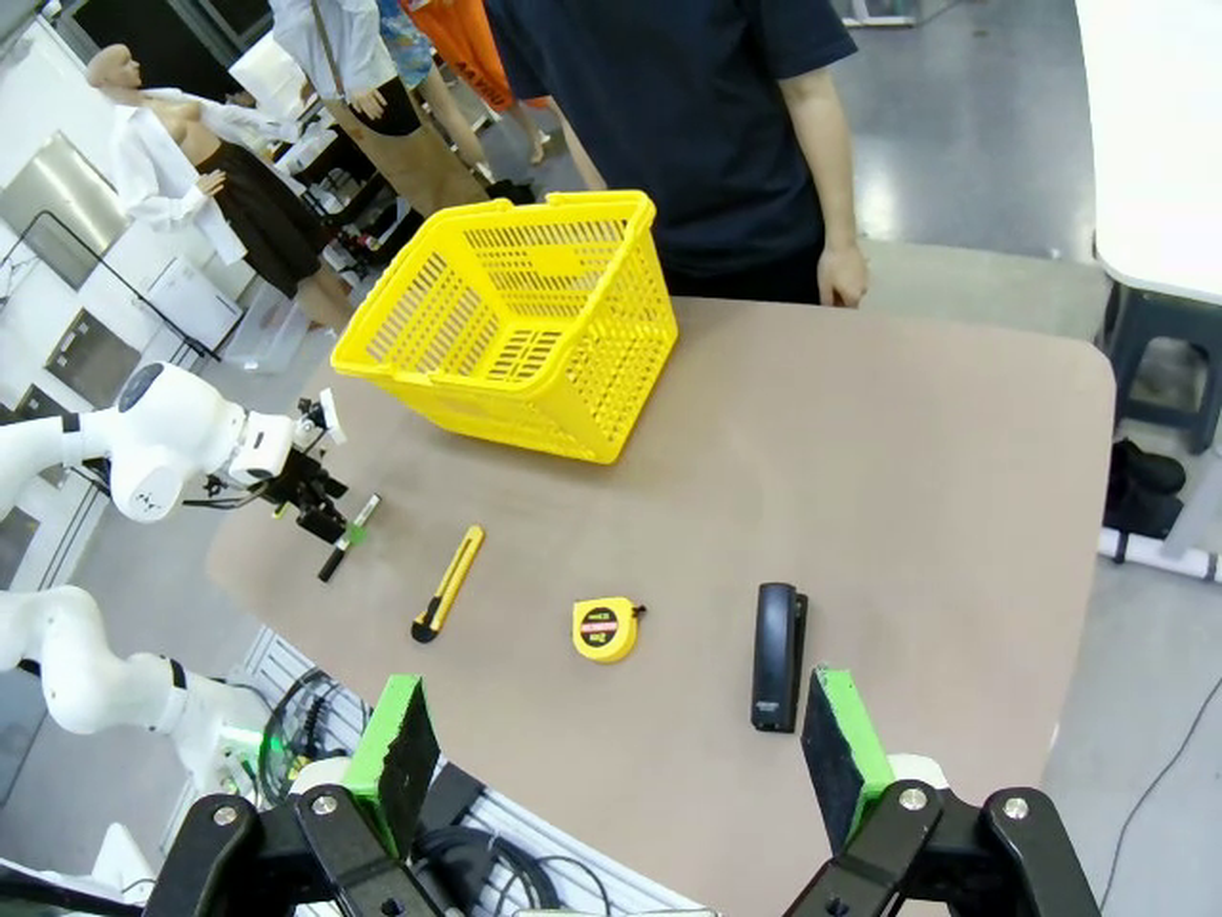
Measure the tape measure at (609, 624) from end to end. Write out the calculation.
Real size ~ 5.8 cm
Opposite edges: (609, 598), (609, 661)
Size in pixels = 661 - 598 = 63 px
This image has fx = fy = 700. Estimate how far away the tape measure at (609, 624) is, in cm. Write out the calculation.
Depth = focal length * real size / size in pixels = 700 * 5.8 / 63 = 64.4 cm
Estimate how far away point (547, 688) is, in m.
0.641
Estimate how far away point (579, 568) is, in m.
0.696
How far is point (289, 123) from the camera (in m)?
2.011
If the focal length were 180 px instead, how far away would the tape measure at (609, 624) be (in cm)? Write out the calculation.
Depth = focal length * real size / size in pixels = 180 * 5.8 / 63 = 16.6 cm
